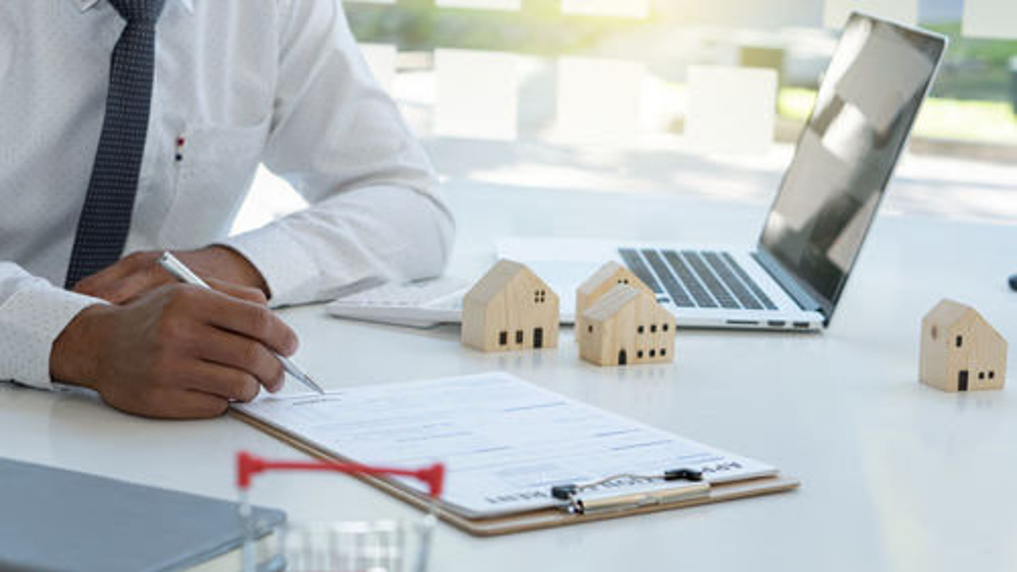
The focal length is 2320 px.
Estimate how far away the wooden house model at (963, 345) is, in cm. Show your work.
Opposite edges: (953, 300), (953, 393)
True size ≈ 6.6 cm
Size in the image = 393 − 300 = 93 px
Distance from the camera = focal length × true size / size in the image = 2320 × 6.6 / 93 = 164.6 cm
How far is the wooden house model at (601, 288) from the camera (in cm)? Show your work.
Opposite edges: (576, 336), (653, 292)
True size ≈ 6.7 cm
Size in the image = √((653 − 576)² + (336 − 292)²) = 89 px
Distance from the camera = focal length × true size / size in the image = 2320 × 6.7 / 89 = 174.7 cm
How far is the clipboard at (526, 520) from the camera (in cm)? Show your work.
Opposite edges: (239, 420), (798, 485)
True size ≈ 32.5 cm
Size in the image = √((798 − 239)² + (485 − 420)²) = 563 px
Distance from the camera = focal length × true size / size in the image = 2320 × 32.5 / 563 = 133.9 cm
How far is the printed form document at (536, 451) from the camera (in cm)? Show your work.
Opposite edges: (234, 407), (778, 472)
True size ≈ 33.9 cm
Size in the image = √((778 − 234)² + (472 − 407)²) = 548 px
Distance from the camera = focal length × true size / size in the image = 2320 × 33.9 / 548 = 143.5 cm
